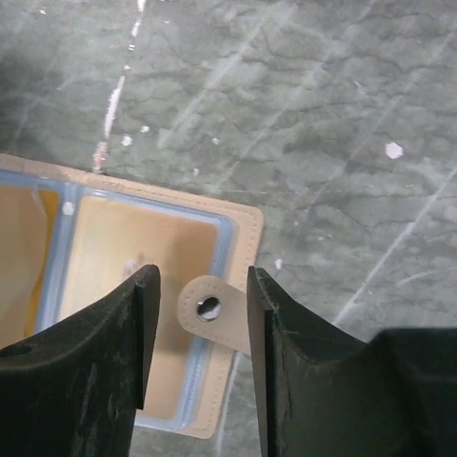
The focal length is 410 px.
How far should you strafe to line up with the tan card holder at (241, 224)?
1.5 cm right

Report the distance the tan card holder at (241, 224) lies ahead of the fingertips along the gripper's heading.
3.2 cm

